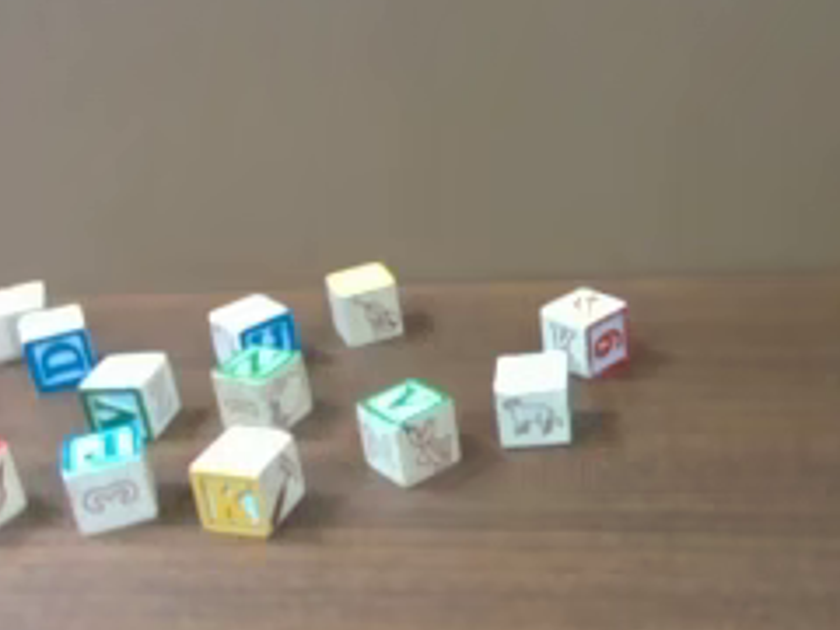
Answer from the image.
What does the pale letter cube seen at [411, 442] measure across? 0.036 m
